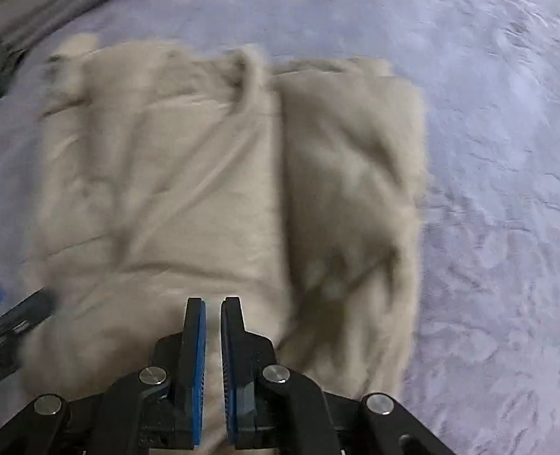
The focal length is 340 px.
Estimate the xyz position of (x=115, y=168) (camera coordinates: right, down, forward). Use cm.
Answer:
(-9.4, -3.5, 18.1)

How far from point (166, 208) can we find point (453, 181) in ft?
0.58

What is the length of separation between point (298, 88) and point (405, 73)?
0.361ft

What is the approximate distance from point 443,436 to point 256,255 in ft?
0.51

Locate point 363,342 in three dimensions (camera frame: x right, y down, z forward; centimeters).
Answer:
(4.0, 5.1, 14.8)

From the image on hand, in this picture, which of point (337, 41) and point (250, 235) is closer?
point (250, 235)

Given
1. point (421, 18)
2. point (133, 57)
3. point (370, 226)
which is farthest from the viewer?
point (421, 18)

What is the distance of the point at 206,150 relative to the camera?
0.568 feet

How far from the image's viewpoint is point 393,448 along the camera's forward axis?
0.188ft

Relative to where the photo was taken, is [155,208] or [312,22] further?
[312,22]

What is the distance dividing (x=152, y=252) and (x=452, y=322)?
173mm

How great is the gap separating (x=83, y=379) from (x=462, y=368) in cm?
20.5

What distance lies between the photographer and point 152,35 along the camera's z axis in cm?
35.1

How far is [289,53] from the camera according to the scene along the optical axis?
275 mm

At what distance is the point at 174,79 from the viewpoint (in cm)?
19.0

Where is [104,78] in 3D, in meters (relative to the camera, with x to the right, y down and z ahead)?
(-0.117, -0.105, 0.199)

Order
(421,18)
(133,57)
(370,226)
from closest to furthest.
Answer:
(370,226) → (133,57) → (421,18)

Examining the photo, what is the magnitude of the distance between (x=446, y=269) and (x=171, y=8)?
16.44 inches

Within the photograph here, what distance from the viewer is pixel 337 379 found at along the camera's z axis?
0.476 feet

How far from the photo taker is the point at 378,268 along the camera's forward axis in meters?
0.16

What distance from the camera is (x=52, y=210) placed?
0.19m

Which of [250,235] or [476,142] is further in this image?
[476,142]

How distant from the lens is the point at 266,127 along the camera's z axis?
180 millimetres
